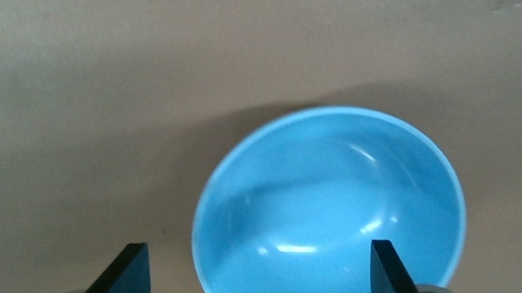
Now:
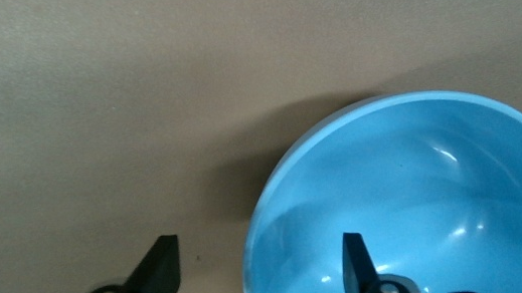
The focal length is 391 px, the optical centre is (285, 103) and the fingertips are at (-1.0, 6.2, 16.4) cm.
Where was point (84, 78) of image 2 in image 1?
[79, 74]
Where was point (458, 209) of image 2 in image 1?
[376, 202]
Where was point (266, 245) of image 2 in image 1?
[216, 220]
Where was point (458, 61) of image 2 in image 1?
[389, 83]
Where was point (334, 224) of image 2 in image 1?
[275, 208]
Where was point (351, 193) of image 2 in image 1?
[291, 183]
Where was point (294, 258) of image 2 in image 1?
[241, 234]
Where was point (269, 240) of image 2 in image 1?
[218, 217]
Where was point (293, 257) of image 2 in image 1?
[240, 233]
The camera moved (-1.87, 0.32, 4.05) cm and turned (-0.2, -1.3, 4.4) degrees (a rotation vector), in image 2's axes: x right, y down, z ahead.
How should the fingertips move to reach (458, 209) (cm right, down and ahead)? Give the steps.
Match in image 1: (376, 202)
Lens distortion: small
Without the rotation = (376, 202) rotated by (0.2, 1.3, -4.4) degrees = (393, 193)
Shift in x = 393 - 458 = -65 px
Pixels from centre = 393 - 285 = 108 px
Depth = (focal length · move right - pixels from centre · move ahead) / shift = (391 · (-1.87) - 108 · 4.05) / (-65) = (-731.17 - 437.4) / (-65) = -1168.57 / (-65) = 18.0 cm
Right of the camera = (x - centre x) · depth / focal length = (458 - 285) · 18.0 / 391 = 8.0 cm
Down from the camera = (y - centre y) · depth / focal length = (209 - 103) · 18.0 / 391 = 4.9 cm
Offset = (right, down, depth) - fingertips = (8.0, 4.9, 18.0) - (-1.0, 6.2, 16.4) = (9.0, -1.3, 1.6) cm
If I closed now, would that point be between the fingertips? no
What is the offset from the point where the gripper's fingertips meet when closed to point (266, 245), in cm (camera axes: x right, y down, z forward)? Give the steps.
Match in image 1: (216, 220)
Lens distortion: small
Without the rotation = (216, 220) rotated by (0.2, 1.3, -4.4) degrees = (234, 223)
Shift in x = 234 - 266 = -32 px
Pixels from centre = 234 - 285 = -51 px
Depth = (focal length · move right - pixels from centre · move ahead) / shift = (391 · (-1.87) - (-51) · 4.05) / (-32) = (-731.17 - (-206.55)) / (-32) = -524.62 / (-32) = 16.4 cm
Right of the camera = (x - centre x) · depth / focal length = (266 - 285) · 16.4 / 391 = -0.8 cm
Down from the camera = (y - centre y) · depth / focal length = (245 - 103) · 16.4 / 391 = 6.0 cm
Offset = (right, down, depth) - fingertips = (-0.8, 6.0, 16.4) - (-1.0, 6.2, 16.4) = (0.2, -0.2, 0.0) cm
If I closed now, would that point be between the fingertips? yes
